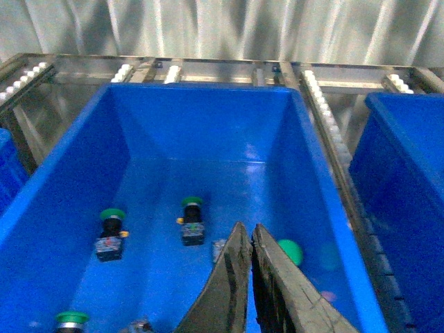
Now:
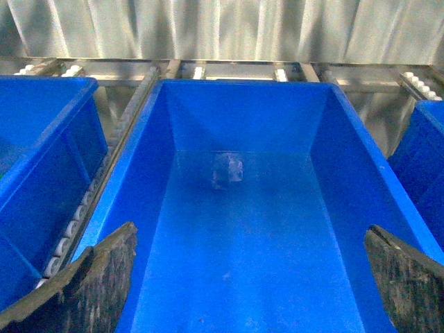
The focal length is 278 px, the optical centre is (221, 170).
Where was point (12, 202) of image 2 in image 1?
out of view
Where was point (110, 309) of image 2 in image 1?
on the gripper
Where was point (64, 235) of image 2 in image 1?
hidden
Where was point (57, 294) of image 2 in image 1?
on the gripper
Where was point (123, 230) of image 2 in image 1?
on the gripper
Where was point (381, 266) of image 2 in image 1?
on the gripper
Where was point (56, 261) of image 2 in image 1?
hidden
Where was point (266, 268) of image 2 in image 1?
hidden
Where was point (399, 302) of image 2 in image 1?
on the gripper
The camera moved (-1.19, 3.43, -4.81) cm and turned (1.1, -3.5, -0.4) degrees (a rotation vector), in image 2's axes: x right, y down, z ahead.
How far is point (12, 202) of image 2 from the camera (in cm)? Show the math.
Match in image 1: out of view, so can't triangulate
Depth ≈ 33.6 cm
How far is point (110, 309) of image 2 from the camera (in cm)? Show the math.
Match in image 1: it moves with the camera, so can't triangulate
Depth ≈ 8.3 cm
